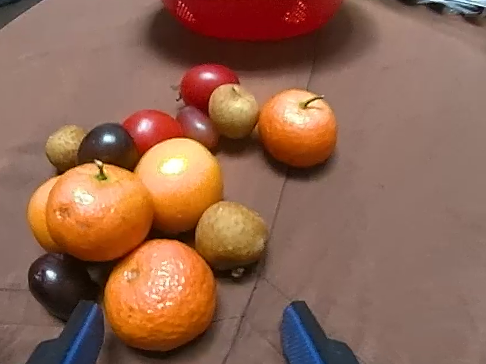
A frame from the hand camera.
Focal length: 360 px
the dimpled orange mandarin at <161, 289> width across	39 millimeters
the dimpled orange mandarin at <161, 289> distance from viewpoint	111 millimeters
